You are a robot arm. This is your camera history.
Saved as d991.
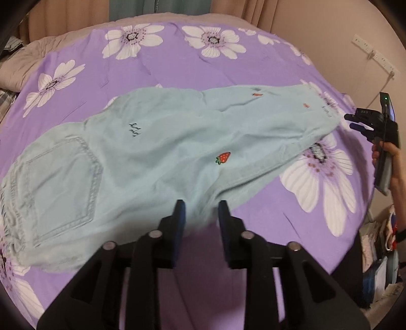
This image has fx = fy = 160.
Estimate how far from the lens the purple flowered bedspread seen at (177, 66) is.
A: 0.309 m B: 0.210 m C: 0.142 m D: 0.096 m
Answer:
A
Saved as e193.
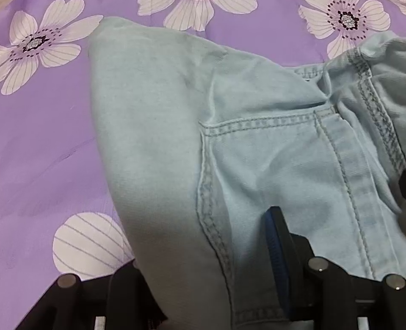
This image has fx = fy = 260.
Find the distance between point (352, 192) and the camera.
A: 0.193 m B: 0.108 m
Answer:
B
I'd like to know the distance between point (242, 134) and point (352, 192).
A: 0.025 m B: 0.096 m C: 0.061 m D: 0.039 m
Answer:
C
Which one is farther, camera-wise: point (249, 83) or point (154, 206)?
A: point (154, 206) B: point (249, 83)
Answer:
B
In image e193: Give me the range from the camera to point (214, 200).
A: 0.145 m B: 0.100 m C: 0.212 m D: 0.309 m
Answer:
B
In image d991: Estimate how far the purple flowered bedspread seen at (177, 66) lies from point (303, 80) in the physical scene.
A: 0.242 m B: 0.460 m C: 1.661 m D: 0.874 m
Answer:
B
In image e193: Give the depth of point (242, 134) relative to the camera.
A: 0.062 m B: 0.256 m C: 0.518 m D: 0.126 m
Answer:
D
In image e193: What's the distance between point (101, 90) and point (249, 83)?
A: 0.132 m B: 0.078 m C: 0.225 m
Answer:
B
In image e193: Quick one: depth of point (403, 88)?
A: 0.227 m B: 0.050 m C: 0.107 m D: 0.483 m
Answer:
C
